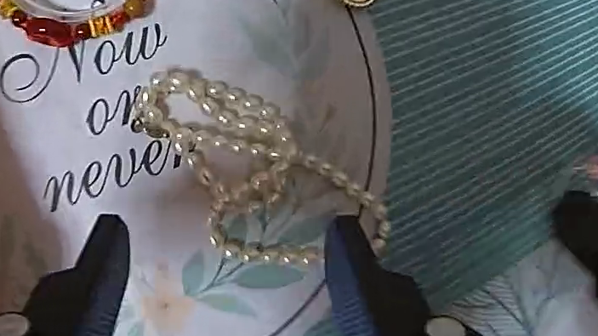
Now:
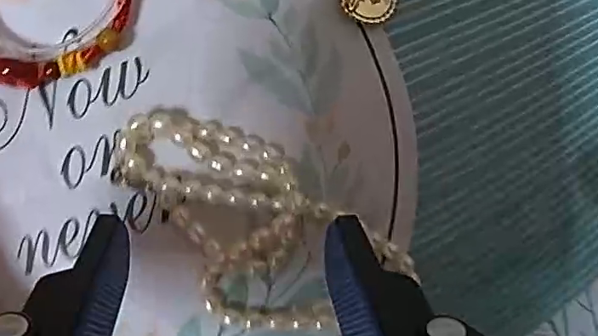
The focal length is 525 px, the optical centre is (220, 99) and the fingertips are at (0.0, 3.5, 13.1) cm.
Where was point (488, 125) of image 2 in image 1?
[454, 99]
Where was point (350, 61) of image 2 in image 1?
[338, 37]
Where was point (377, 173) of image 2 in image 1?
[357, 133]
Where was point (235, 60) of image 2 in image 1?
[240, 31]
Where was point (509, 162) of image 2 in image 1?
[471, 132]
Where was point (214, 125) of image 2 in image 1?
[222, 85]
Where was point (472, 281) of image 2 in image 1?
[435, 232]
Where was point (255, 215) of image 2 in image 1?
[255, 162]
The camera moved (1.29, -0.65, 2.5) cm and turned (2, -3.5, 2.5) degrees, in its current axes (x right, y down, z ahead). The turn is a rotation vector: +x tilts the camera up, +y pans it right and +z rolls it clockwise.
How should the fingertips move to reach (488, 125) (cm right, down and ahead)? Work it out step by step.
Match in image 1: (454, 99)
Lens distortion: too large to triangulate
Depth by eye: about 15.9 cm
Right of the camera: about 9.0 cm
Down from the camera: about 0.9 cm
From the fingertips = (right, down, depth) - fingertips = (9.0, 0.9, 15.9) - (0.0, 3.5, 13.1) = (9.0, -2.6, 2.8) cm
Would closing now pinch that exact spot? no
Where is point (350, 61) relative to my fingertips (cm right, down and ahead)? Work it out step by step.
Match in image 1: (338, 37)
Lens distortion: small
With the camera's turn undone = (338, 37) rotated by (-2, 3.5, -2.5) degrees = (369, 49)
Shift in x = 369 - 350 = 19 px
Pixels from centre = 369 - 220 = 149 px
Depth = (focal length * move right - pixels from centre * move ahead) / shift = (525 * 1.29 - 149 * 2.5) / 19 = (677.25 - 372.5) / 19 = 304.75 / 19 = 16.0 cm
Right of the camera = (x - centre x) * depth / focal length = (350 - 220) * 16.0 / 525 = 4.0 cm
Down from the camera = (y - centre y) * depth / focal length = (61 - 99) * 16.0 / 525 = -1.2 cm
From the fingertips = (right, down, depth) - fingertips = (4.0, -1.2, 16.0) - (0.0, 3.5, 13.1) = (4.0, -4.7, 2.9) cm
Would closing now pinch that exact spot? no
